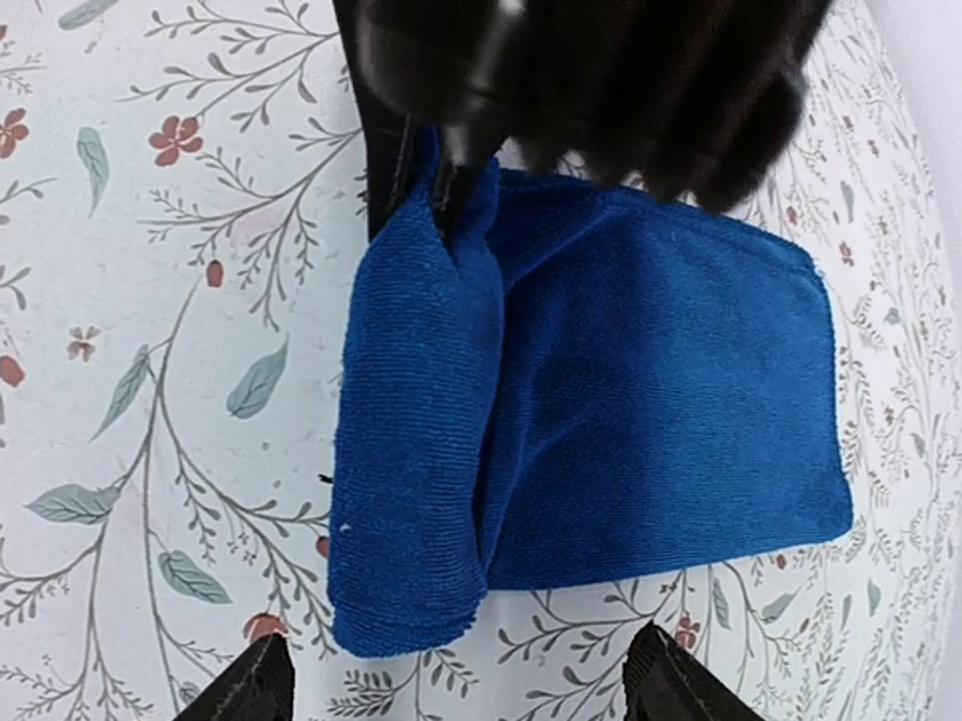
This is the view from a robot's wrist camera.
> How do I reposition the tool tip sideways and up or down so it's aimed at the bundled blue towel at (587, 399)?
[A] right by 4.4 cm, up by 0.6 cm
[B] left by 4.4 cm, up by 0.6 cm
A
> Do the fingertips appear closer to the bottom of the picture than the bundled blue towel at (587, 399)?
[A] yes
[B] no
A
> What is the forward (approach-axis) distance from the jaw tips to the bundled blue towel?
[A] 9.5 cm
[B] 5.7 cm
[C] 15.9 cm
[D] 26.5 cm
A
